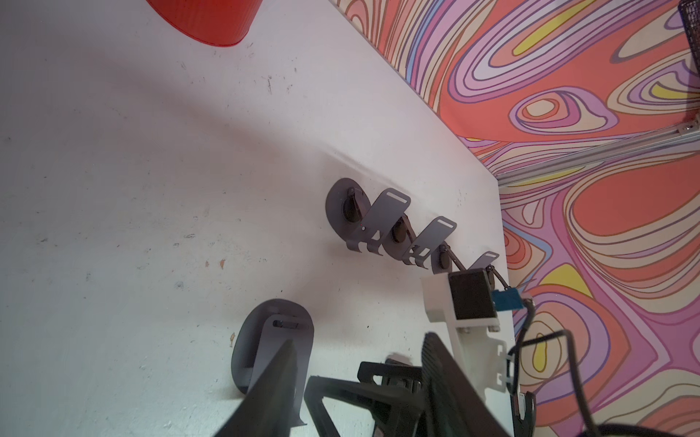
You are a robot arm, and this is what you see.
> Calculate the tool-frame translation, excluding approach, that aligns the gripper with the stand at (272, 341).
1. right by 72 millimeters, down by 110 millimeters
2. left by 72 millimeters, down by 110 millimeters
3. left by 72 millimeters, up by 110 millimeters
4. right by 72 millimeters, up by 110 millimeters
2
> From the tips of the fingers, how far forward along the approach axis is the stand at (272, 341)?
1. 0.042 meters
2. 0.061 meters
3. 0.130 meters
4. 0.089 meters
4
